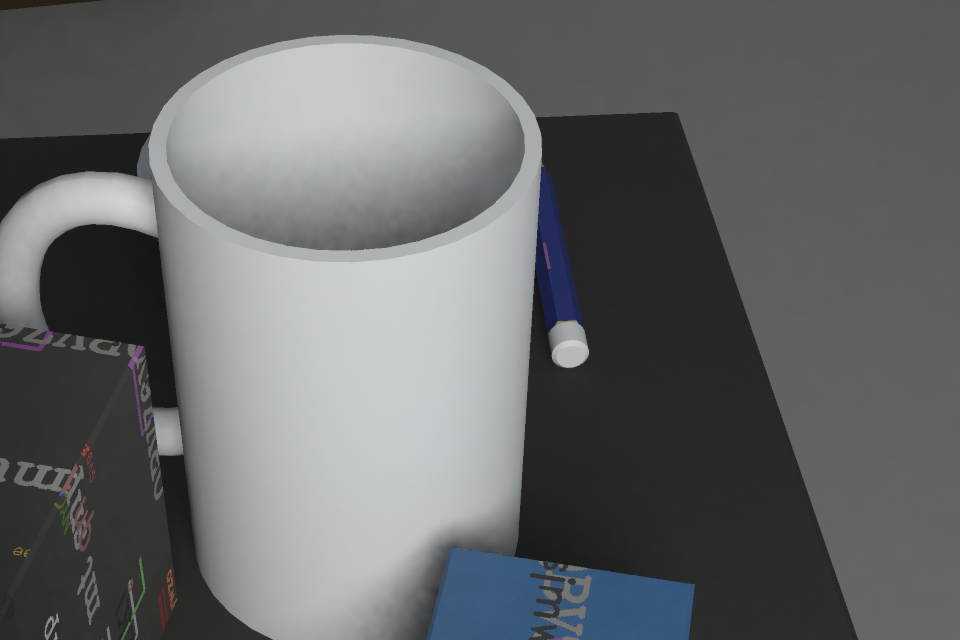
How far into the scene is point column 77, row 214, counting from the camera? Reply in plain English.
The distance between the lens and point column 77, row 214 is 12.7 inches.
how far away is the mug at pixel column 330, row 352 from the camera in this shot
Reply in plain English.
The mug at pixel column 330, row 352 is at a depth of 11.8 inches.
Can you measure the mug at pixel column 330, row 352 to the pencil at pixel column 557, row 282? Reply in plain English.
From the mug at pixel column 330, row 352 to the pencil at pixel column 557, row 282 it is 5.4 inches.
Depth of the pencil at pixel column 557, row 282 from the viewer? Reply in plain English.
The scene depth at the pencil at pixel column 557, row 282 is 16.9 inches.
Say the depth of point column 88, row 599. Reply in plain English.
Looking through the camera, point column 88, row 599 is about 12.0 inches away.
